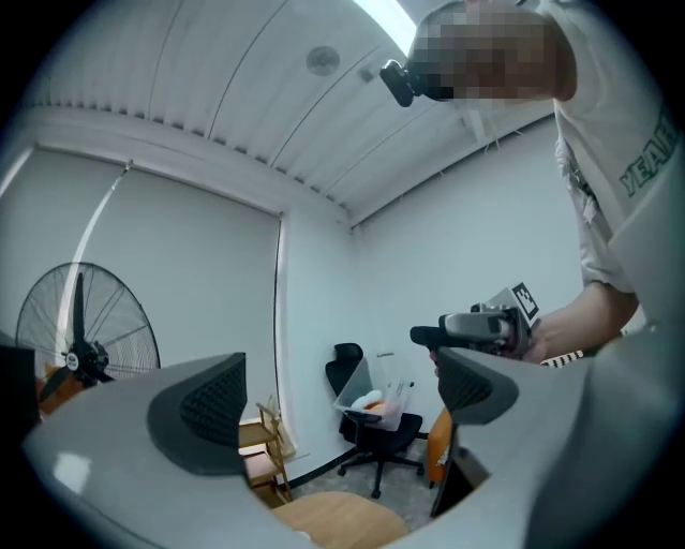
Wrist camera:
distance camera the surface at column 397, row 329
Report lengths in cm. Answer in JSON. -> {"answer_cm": 164.9}
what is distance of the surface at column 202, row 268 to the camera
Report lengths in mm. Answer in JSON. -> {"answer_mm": 1046}
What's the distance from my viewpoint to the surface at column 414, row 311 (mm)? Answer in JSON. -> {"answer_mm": 1562}
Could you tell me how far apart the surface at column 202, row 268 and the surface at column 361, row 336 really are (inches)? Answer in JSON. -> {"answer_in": 64.6}
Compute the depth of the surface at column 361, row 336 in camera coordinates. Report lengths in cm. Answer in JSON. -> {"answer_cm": 170.9}
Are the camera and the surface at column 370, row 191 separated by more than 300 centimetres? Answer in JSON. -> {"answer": false}
